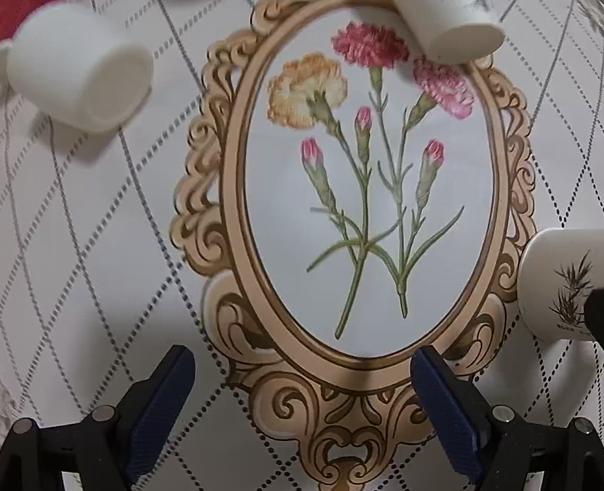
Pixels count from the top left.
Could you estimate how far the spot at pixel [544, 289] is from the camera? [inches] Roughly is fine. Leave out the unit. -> 5
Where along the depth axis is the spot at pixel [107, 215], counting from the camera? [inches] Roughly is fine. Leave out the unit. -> 7
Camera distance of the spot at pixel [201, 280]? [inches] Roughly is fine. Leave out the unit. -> 7
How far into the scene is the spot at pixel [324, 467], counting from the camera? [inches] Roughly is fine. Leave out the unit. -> 6
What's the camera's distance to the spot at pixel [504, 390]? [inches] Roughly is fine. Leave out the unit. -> 6
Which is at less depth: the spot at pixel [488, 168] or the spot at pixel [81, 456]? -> spot at pixel [81, 456]
